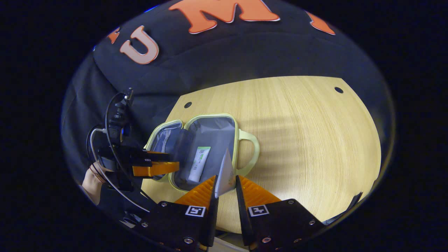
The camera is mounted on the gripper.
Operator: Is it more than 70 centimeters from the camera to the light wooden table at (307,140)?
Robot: No
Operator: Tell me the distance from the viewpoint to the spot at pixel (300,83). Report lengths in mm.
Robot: The camera is 447 millimeters from the spot at pixel (300,83).
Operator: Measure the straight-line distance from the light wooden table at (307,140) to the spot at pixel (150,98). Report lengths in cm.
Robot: Straight line: 97.9 centimeters.
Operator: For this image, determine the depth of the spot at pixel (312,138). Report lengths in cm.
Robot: 30.1 centimeters.
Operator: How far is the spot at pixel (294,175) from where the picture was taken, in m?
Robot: Estimated at 0.265 meters.
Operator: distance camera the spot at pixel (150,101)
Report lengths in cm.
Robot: I'd estimate 70.9 centimeters.
